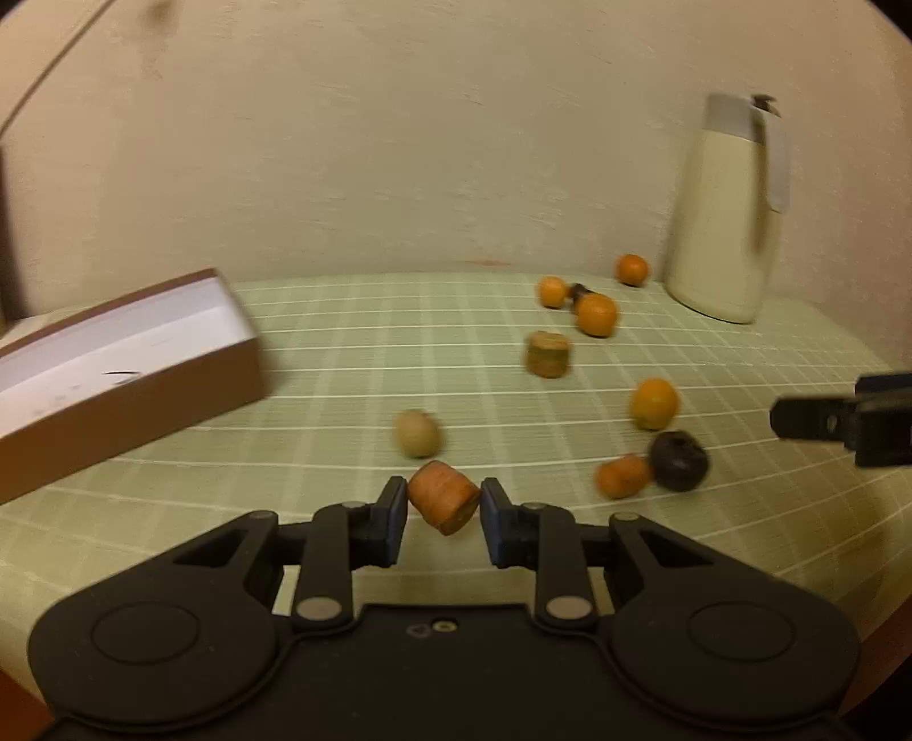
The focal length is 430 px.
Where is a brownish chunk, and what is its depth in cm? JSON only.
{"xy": [548, 354], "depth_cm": 29.5}
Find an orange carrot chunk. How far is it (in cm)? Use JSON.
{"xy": [443, 496], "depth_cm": 14.6}
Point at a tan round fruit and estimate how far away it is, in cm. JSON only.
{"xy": [418, 434], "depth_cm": 22.1}
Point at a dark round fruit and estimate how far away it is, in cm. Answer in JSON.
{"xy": [679, 460], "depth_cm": 20.4}
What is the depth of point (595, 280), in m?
0.496
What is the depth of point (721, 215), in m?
0.361
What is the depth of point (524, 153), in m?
0.438
